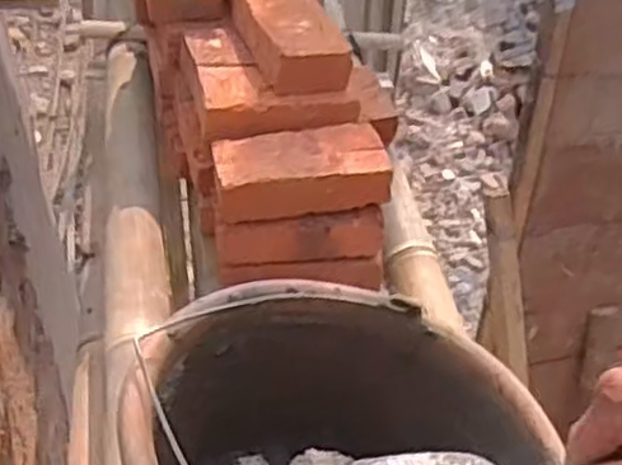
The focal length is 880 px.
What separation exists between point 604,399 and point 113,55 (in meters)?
0.777

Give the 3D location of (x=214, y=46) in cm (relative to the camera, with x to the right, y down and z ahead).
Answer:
(-9.6, -18.5, 88.1)

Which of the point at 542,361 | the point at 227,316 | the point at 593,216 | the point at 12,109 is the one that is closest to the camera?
the point at 227,316

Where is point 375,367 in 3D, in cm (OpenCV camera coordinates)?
(4.5, 9.5, 61.8)

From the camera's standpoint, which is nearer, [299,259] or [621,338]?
[299,259]

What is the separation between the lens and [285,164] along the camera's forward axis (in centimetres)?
77.4

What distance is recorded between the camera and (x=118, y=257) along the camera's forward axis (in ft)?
2.684

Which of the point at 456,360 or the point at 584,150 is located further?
the point at 584,150

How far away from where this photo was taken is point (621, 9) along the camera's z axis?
1.345 metres

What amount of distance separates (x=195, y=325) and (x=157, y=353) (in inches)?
1.50

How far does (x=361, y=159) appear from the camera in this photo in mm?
781

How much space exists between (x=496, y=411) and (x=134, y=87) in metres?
0.597

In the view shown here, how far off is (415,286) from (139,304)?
265 mm

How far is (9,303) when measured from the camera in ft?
3.885

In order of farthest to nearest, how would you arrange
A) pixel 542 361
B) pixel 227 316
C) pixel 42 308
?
pixel 542 361 → pixel 42 308 → pixel 227 316

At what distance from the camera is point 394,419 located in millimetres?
622

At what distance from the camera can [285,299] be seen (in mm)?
593

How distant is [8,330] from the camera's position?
1.159 metres

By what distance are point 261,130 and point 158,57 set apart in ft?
0.697

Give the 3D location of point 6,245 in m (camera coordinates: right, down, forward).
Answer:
(-0.418, 0.018, 1.208)

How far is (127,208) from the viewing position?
33.62 inches

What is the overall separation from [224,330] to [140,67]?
53.9 centimetres

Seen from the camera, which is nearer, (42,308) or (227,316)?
(227,316)
